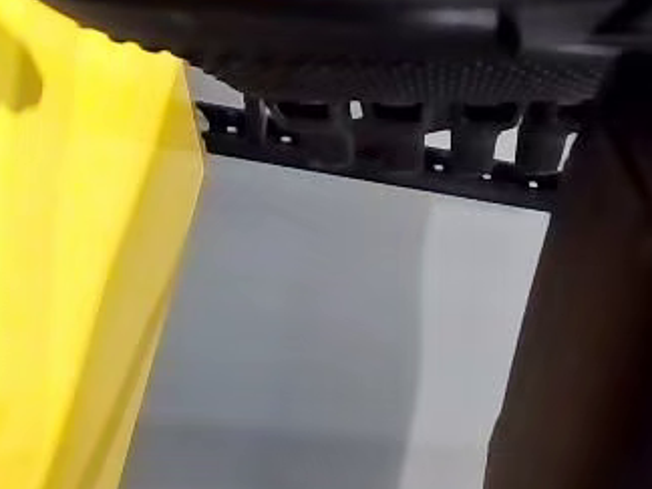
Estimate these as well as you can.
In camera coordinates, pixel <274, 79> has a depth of 7.7 centimetres.
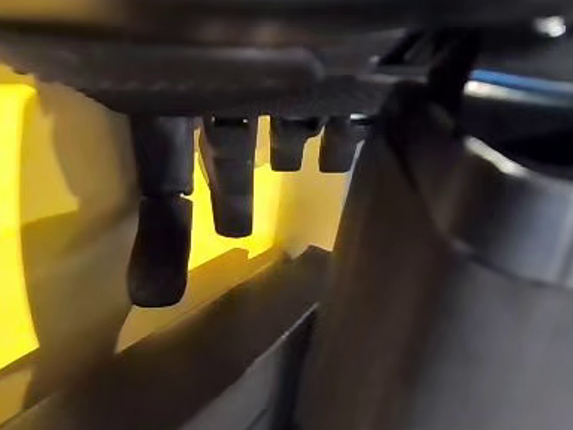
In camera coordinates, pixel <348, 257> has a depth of 7.4 centimetres.
